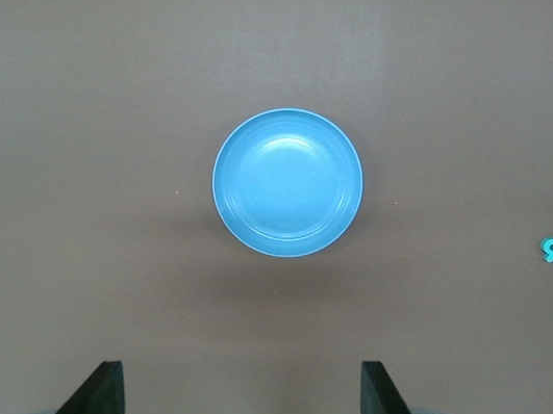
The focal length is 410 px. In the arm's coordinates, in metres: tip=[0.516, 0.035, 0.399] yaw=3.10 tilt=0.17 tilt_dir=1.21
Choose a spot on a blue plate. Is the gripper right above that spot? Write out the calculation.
Blue plate: at (287, 176)
Where the gripper would land: (276, 189)
Gap right in the image ~ 0.015 m
Gap up in the image ~ 0.019 m
Image right, in the arm's axes = (cos(yaw), sin(yaw)) = (cos(3.10), sin(3.10)) = (-0.999, 0.042)
Image up, in the arm's axes = (-sin(yaw), cos(yaw)) = (-0.042, -0.999)
Move = gap right * image right + gap up * image up = 0.015 * (-0.999, 0.042) + 0.019 * (-0.042, -0.999) = (-0.016, -0.018) m
Goal = tip + move = (0.516, 0.035) + (-0.016, -0.018) = (0.500, 0.017) m
Distance to move = sqrt((-0.016)**2 + (-0.018)**2) = 0.024 m
Lined up (within 0.02 m)? 0.024 >= 0.02, so no
